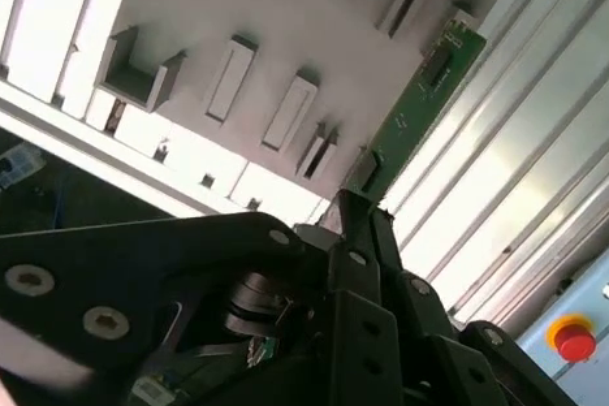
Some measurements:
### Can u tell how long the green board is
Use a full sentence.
In the real world, the longest dimension of the green board is about 5.8 centimeters.

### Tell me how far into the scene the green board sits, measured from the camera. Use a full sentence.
The green board lies at roughly 15.6 centimeters from the camera.

